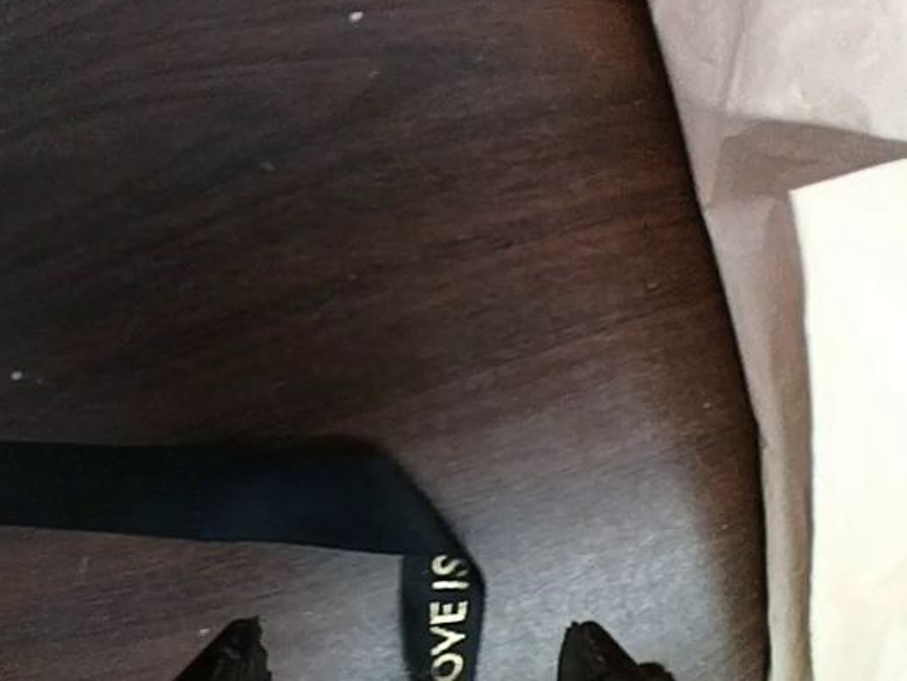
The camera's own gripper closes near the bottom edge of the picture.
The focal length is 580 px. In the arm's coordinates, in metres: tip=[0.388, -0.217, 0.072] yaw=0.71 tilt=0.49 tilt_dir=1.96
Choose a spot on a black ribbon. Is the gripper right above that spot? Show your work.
Black ribbon: pixel (333, 499)
Spot straight below the gripper: (377, 553)
Error right in the image ≈ -0.013 m
Error up in the image ≈ 0.016 m
Image right, in the arm's axes = (cos(yaw), sin(yaw)) = (cos(0.71), sin(0.71)) = (0.758, 0.652)
Image up, in the arm's axes = (-sin(yaw), cos(yaw)) = (-0.652, 0.758)
Move = error right * image right + error up * image up = -0.013 * (0.758, 0.652) + 0.016 * (-0.652, 0.758) = (-0.020, 0.004) m
Target = tip + move = (0.388, -0.217) + (-0.020, 0.004) = (0.368, -0.213) m
Distance to move = sqrt((-0.020)^2 + 0.004^2) = 0.02040 m
Lined up (within 0.02 m)? 0.02040 >= 0.02, so no
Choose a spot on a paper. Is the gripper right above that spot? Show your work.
Paper: pixel (800, 30)
Spot straight below the gripper: (377, 553)
Error right in the image ≈ 0.107 m
Error up in the image ≈ 0.141 m
Image right, in the arm's axes = (cos(yaw), sin(yaw)) = (cos(0.71), sin(0.71)) = (0.758, 0.652)
Image up, in the arm's axes = (-sin(yaw), cos(yaw)) = (-0.652, 0.758)
Move = error right * image right + error up * image up = 0.107 * (0.758, 0.652) + 0.141 * (-0.652, 0.758) = (-0.011, 0.177) m
Target = tip + move = (0.388, -0.217) + (-0.011, 0.177) = (0.377, -0.040) m
Distance to move = sqrt((-0.011)^2 + 0.177^2) = 0.177 m
Lined up (within 0.02 m)? 0.177 >= 0.02, so no
